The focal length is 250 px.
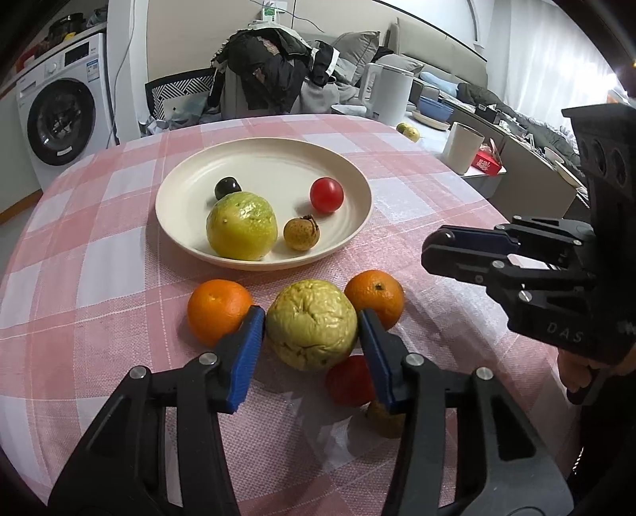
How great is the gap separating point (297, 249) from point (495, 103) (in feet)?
7.663

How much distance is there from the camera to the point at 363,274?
157 mm

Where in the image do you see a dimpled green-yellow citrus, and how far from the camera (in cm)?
(241, 225), 15.6 cm

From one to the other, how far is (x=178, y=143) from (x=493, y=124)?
1.475 m

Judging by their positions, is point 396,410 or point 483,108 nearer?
point 396,410

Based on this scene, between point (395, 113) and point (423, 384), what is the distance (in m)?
0.994

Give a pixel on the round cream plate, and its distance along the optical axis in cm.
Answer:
(349, 175), 26.8 cm

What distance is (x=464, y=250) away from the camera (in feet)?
0.356

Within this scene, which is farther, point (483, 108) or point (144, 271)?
point (483, 108)

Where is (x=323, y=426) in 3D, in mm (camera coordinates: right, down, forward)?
(7, 105, 118)

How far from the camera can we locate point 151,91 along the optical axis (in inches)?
47.66

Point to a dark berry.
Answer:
(227, 187)

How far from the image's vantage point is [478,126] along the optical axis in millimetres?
993

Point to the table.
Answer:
(99,254)

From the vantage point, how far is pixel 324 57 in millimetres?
1059

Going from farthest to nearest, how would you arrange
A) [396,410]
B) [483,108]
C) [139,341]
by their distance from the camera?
1. [483,108]
2. [139,341]
3. [396,410]

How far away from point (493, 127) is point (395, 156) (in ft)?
3.616

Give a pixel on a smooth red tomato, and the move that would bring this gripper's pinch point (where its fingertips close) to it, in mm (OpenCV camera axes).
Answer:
[326, 195], offset (14, -86, 95)

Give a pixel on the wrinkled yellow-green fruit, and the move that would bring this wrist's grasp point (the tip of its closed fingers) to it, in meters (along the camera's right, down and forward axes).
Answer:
(311, 324), offset (0.000, -0.004, -0.033)

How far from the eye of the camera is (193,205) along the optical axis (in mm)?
229

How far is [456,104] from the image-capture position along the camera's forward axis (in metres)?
1.054

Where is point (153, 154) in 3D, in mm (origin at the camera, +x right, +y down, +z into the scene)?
(-259, -156, 318)

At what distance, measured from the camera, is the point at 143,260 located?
0.597 feet
